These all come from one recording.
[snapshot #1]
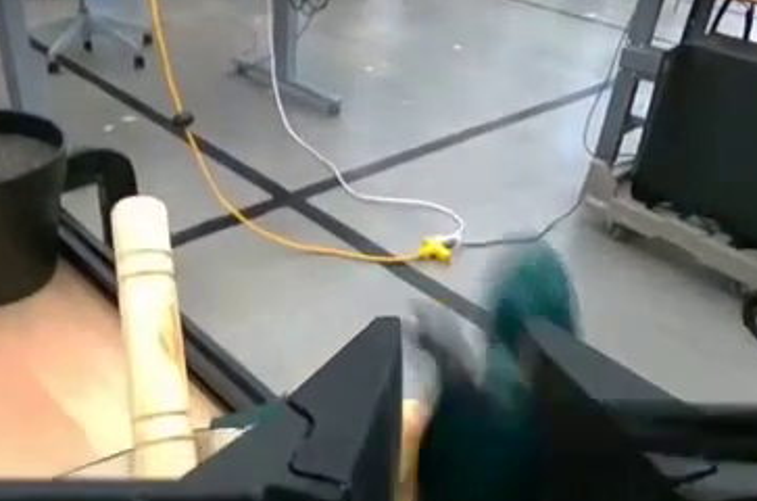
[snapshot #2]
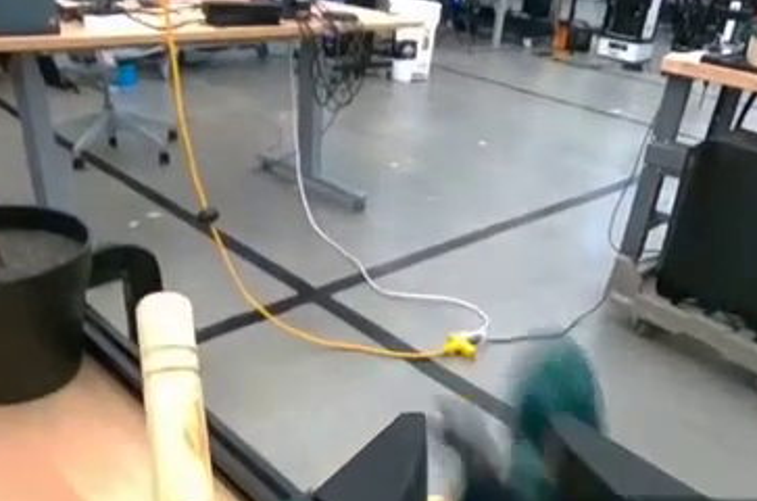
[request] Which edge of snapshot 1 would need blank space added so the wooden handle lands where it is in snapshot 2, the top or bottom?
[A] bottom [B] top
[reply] B
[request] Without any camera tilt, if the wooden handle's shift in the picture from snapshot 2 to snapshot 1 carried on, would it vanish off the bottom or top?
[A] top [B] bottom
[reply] A
